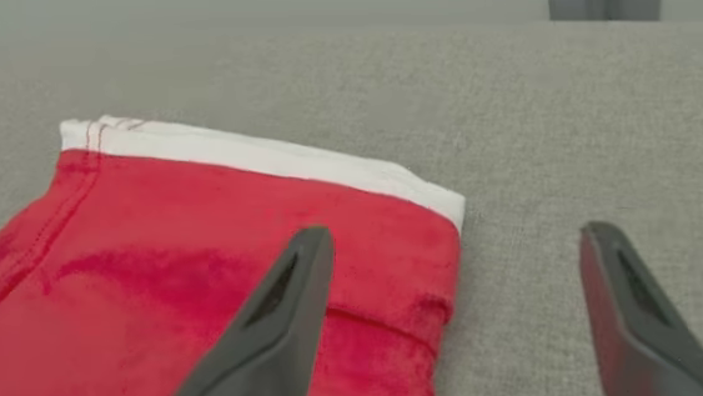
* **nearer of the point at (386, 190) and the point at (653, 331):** The point at (653, 331).
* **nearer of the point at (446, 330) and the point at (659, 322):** The point at (659, 322).
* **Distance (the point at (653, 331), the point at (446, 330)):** 5.7 inches.
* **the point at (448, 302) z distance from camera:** 8.2 inches.
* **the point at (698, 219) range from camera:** 8.6 inches.
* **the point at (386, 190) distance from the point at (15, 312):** 5.0 inches.
